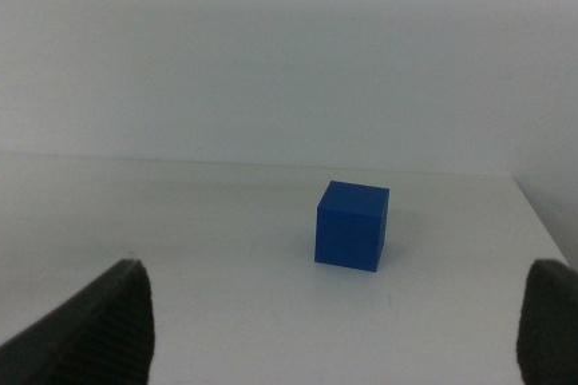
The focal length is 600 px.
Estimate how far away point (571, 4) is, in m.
0.582
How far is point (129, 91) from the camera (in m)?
0.640
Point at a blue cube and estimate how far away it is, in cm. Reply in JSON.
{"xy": [353, 203], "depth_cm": 47.0}
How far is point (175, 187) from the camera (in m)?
0.604
